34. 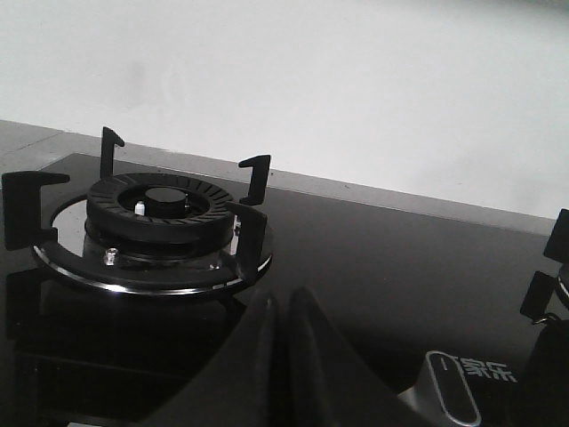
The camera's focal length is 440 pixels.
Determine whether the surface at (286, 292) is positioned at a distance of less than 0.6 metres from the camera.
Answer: Yes.
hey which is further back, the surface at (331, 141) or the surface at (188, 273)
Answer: The surface at (331, 141).
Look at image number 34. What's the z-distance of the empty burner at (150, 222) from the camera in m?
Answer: 0.292 metres.
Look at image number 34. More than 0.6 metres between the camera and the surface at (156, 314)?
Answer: No.
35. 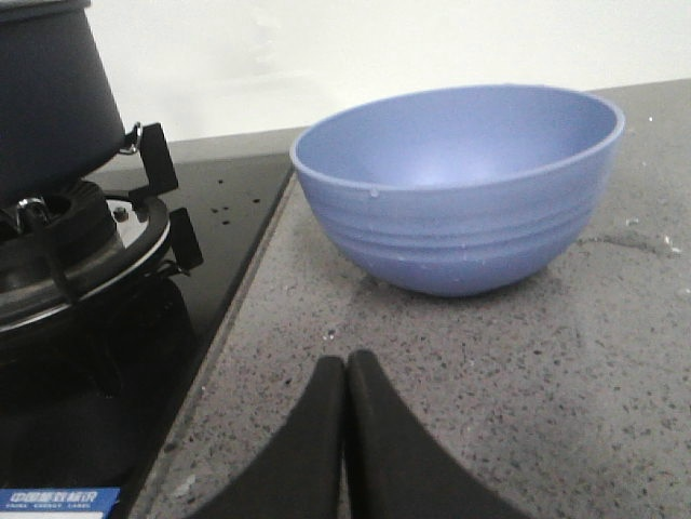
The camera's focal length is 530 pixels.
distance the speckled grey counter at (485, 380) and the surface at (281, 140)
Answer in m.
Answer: 0.390 metres.
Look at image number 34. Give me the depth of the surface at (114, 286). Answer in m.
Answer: 0.268 metres.
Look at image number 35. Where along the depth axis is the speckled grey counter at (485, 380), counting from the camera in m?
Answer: 0.205 metres.
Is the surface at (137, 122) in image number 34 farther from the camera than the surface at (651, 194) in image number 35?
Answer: Yes.
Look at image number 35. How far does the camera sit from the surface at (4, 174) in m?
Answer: 0.257 metres.
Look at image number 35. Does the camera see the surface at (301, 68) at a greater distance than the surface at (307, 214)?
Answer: Yes.
